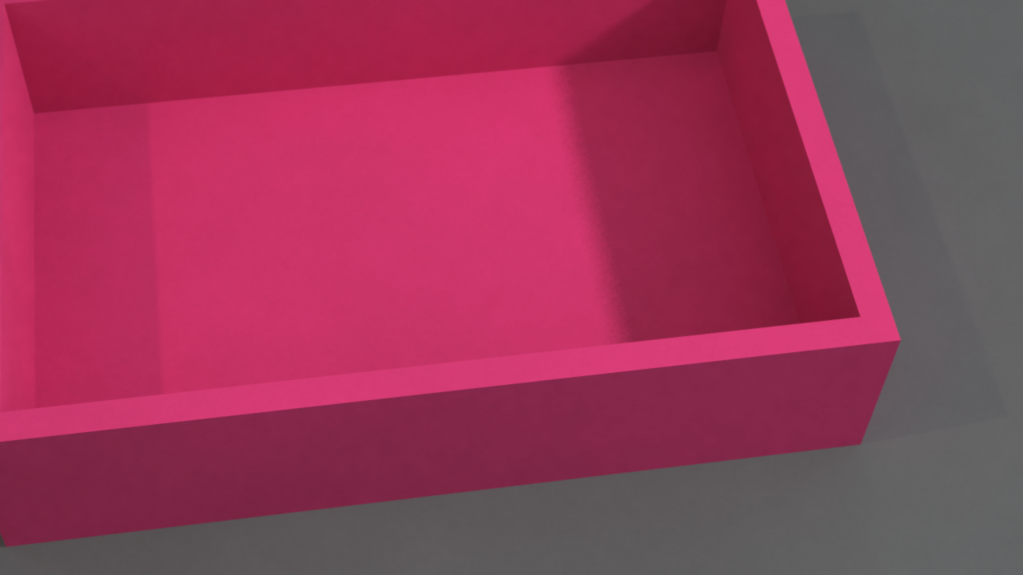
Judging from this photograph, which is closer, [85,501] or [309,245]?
[85,501]

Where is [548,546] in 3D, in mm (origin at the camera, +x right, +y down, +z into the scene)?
(7, 46, 315)

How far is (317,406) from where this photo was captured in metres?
0.29

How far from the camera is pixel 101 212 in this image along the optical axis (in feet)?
1.15

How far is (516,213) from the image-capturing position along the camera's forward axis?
13.96 inches

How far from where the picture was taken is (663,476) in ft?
1.06

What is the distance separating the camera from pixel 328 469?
12.09 inches

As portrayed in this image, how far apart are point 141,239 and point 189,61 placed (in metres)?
0.04

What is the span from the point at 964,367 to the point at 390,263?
4.40 inches

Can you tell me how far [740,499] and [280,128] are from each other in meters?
0.12

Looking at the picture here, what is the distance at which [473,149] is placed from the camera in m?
0.36

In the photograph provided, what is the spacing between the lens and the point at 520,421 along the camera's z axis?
0.997 feet

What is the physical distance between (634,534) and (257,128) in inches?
4.59

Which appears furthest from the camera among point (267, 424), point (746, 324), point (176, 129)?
point (176, 129)

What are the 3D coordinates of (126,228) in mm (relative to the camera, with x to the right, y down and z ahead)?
(-75, -12, 349)

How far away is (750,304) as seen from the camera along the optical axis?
34.4 cm

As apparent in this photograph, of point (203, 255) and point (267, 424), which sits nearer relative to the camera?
point (267, 424)

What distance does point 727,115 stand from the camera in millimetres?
372

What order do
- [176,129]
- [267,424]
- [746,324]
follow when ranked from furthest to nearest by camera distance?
[176,129], [746,324], [267,424]

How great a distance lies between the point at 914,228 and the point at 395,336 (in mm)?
108

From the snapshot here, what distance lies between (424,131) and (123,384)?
0.271 ft

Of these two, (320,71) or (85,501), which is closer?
(85,501)

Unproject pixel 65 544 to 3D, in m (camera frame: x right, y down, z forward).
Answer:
(-0.078, 0.045, 0.312)
